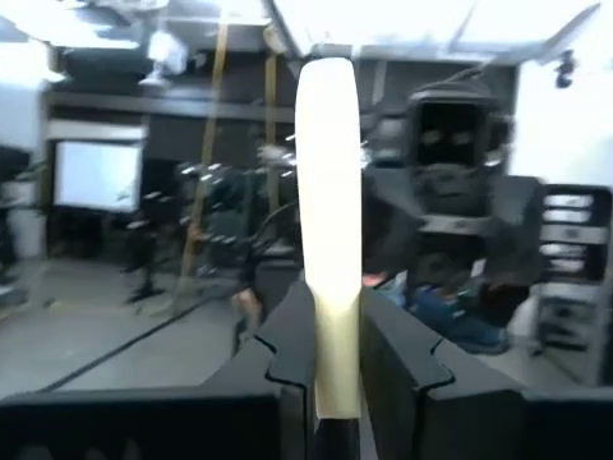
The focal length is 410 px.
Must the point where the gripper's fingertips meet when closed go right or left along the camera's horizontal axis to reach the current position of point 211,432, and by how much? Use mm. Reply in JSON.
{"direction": "left", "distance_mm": 16}

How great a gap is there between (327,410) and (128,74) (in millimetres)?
5537

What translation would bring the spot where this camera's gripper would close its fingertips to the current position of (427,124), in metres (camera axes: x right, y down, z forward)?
(0.068, -0.087, 0.154)

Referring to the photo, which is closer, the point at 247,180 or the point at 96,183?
the point at 247,180

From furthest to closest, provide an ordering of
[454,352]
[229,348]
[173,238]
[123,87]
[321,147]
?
[123,87], [173,238], [229,348], [321,147], [454,352]

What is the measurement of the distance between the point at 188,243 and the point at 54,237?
1.937 meters

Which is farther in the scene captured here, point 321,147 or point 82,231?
point 82,231

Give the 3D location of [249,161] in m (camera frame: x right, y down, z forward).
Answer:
(-0.648, -0.772, 4.685)

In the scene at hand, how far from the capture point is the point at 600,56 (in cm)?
388.4

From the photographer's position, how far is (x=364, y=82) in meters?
4.722

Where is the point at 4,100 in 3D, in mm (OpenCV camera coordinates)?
(-3307, -1418, 4418)

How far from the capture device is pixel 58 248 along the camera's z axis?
5058 millimetres

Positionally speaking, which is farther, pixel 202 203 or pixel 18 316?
pixel 202 203

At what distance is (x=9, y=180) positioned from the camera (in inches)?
139.18

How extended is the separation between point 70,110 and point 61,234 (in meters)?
1.522

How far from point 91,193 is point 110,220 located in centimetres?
39.9

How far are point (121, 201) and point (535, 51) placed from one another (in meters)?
4.834

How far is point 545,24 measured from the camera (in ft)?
12.241

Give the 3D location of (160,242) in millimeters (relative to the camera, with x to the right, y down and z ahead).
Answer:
(-1603, 134, 4484)

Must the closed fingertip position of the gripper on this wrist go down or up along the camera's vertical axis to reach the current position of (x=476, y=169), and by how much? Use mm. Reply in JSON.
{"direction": "up", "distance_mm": 57}

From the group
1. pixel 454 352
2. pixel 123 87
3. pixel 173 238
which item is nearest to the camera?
pixel 454 352

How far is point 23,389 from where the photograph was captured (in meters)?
2.352

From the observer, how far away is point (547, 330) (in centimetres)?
411.4

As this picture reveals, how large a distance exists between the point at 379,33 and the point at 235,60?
1.652m

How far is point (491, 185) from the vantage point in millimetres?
249

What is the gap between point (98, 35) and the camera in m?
4.125

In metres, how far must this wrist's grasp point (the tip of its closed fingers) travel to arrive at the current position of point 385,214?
0.135
